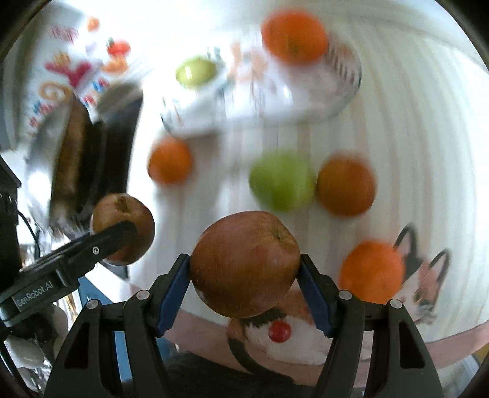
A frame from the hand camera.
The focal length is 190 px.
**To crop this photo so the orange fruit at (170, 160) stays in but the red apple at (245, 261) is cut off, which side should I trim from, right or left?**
right

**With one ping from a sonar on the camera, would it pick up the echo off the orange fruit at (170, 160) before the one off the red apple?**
no

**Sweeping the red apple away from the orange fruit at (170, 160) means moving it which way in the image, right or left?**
right

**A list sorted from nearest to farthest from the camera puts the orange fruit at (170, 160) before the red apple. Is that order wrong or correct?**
wrong

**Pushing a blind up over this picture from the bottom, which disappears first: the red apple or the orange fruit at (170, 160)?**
the red apple

